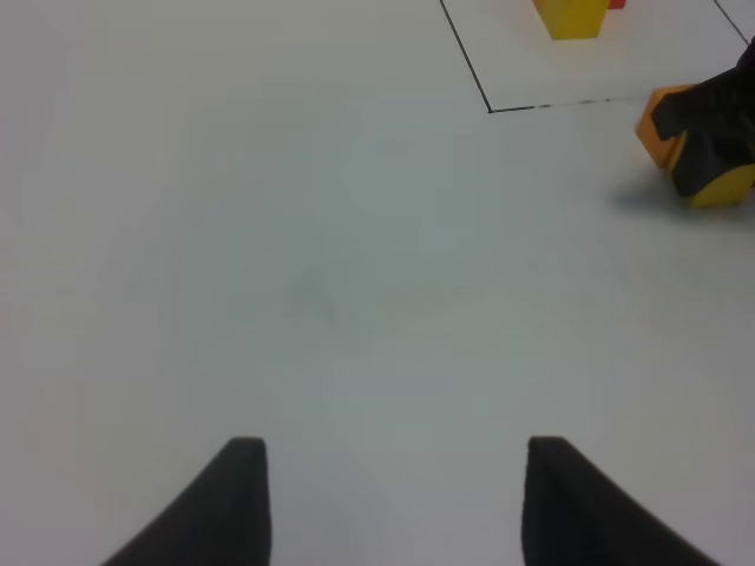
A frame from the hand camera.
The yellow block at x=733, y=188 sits 48 centimeters from the camera.
